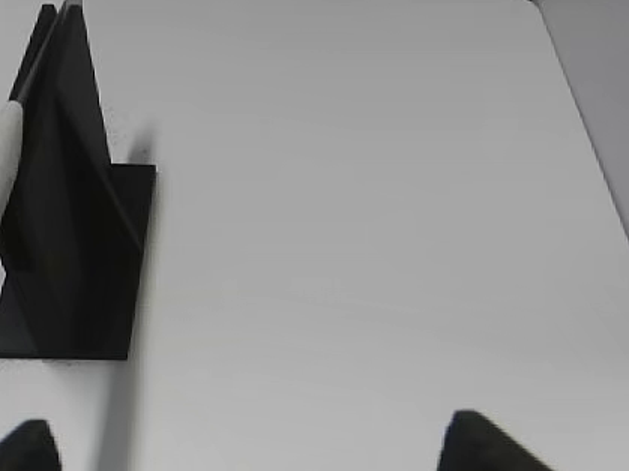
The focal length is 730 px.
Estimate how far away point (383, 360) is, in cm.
41.9
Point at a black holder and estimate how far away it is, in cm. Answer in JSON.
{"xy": [69, 243], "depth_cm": 40.1}
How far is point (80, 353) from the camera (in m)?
0.414
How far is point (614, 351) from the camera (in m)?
0.426
